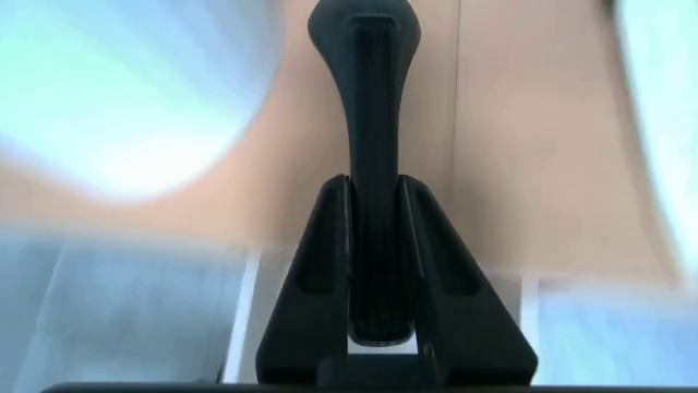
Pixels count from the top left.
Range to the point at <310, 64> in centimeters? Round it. 24
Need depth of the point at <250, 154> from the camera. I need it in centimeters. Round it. 22
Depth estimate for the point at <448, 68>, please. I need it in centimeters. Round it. 22
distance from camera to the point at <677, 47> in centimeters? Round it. 19
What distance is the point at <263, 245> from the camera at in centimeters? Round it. 21
